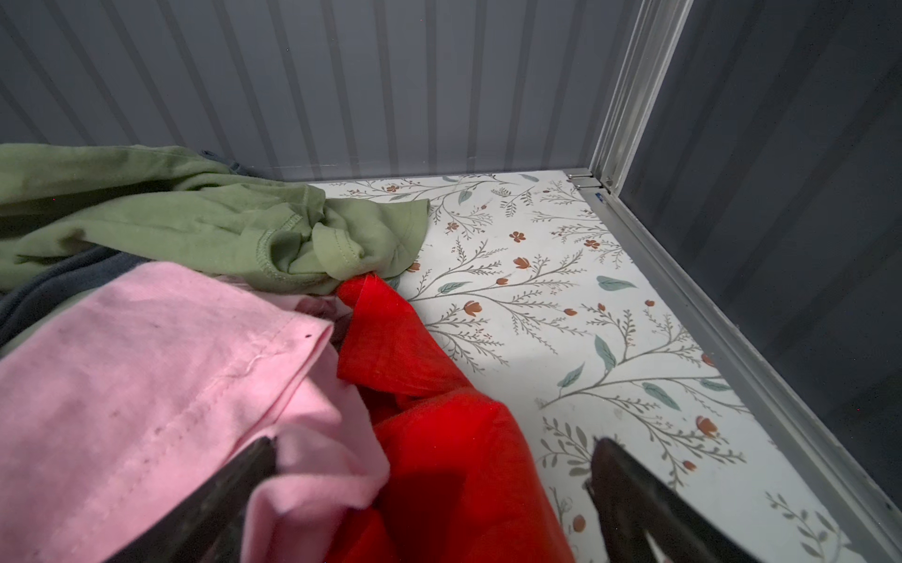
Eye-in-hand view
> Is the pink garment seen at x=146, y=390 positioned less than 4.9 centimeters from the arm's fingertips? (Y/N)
N
